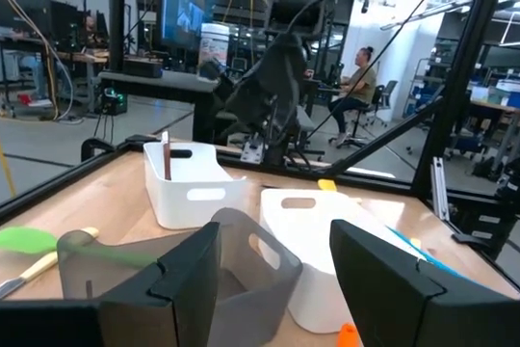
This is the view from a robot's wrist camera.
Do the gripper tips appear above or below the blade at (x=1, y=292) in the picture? above
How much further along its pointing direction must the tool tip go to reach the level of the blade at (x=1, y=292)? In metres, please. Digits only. 0.155
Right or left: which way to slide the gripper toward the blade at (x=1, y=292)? left
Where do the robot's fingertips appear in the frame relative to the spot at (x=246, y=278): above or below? above
